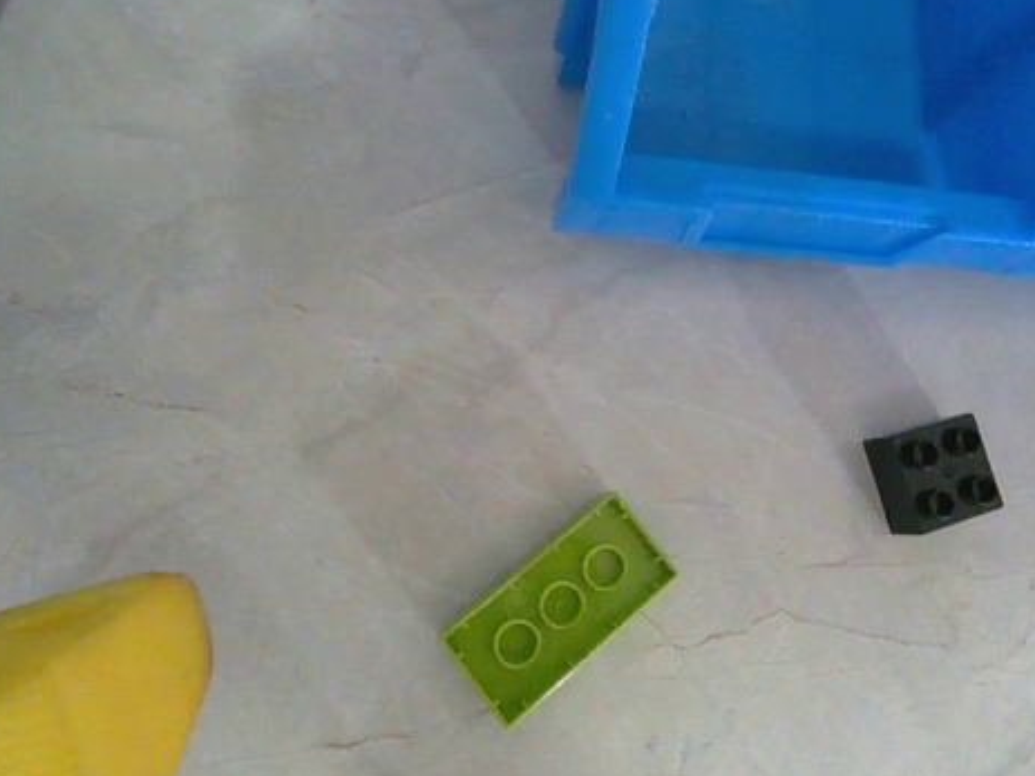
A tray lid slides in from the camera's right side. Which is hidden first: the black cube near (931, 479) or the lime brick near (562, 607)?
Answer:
the black cube
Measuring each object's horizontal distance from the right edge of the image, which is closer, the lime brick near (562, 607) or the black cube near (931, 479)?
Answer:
the black cube
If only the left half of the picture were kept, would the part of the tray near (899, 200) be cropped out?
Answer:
yes
